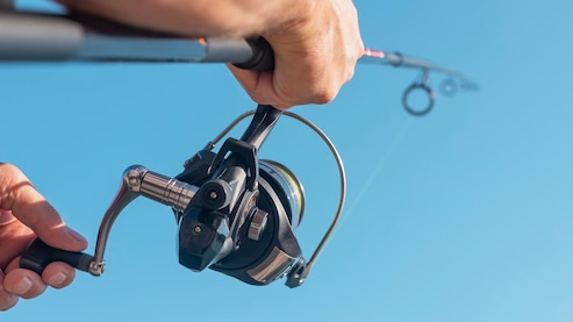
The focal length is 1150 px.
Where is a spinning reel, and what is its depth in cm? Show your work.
Location: (220, 210)
Opposite edges: (24, 252), (345, 187)
Apparent size = sqrt((345 - 24)^2 + (252 - 187)^2) = 328 px
True size: about 16.0 cm
Distance = focal length * true size / apparent size = 1150 * 16.0 / 328 = 56.1 cm
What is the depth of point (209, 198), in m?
0.535
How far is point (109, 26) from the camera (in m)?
0.367
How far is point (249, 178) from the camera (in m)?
0.562
